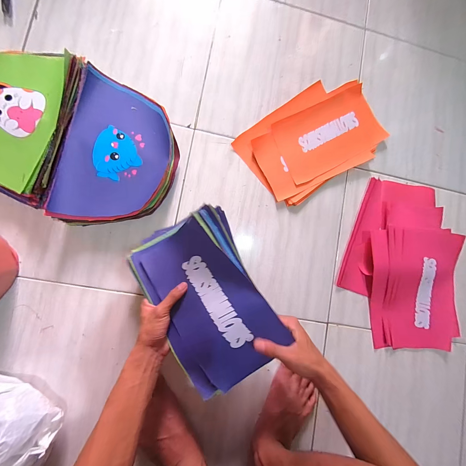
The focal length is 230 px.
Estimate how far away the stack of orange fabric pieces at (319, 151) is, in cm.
58.3
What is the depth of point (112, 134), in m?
0.465
